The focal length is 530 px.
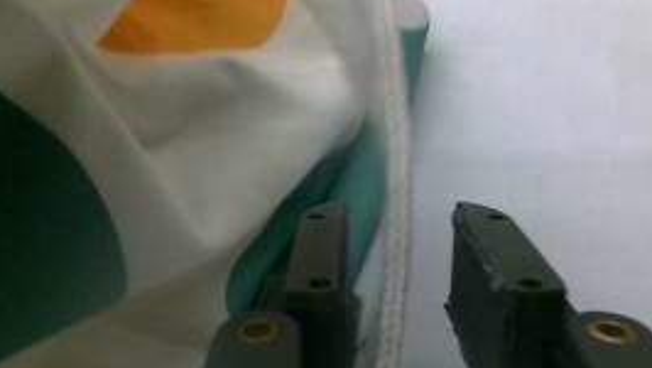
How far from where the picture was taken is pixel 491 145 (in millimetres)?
185

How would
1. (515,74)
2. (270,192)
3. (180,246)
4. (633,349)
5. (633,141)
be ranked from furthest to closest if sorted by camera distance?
(515,74) > (633,141) > (270,192) > (180,246) > (633,349)

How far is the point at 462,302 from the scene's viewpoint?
96mm

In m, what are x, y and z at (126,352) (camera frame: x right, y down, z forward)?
(-0.051, 0.043, 0.138)

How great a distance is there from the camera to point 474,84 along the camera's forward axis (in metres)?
0.209

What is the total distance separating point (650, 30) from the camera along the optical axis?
0.201 meters

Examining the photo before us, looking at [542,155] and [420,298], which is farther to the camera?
[542,155]

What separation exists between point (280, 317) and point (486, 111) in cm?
14.8

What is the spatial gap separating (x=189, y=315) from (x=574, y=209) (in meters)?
0.117

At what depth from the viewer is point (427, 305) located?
15.2 centimetres

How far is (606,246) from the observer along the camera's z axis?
149 millimetres

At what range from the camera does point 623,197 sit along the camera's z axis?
0.516ft

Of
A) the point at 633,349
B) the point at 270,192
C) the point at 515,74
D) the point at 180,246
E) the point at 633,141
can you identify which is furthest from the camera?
the point at 515,74

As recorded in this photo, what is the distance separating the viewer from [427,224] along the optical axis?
0.563 ft

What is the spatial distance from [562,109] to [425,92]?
0.174 feet

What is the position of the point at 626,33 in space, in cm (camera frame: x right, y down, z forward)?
(11.7, -5.9, 20.3)

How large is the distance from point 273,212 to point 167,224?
1.40 inches

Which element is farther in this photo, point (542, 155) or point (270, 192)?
point (542, 155)

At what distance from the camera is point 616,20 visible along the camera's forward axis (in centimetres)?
21.0

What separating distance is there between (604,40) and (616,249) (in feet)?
0.317

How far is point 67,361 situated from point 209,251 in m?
0.045

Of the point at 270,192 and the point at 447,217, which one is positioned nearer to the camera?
the point at 270,192

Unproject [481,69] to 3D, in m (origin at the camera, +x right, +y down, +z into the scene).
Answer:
(0.063, -0.046, 0.213)
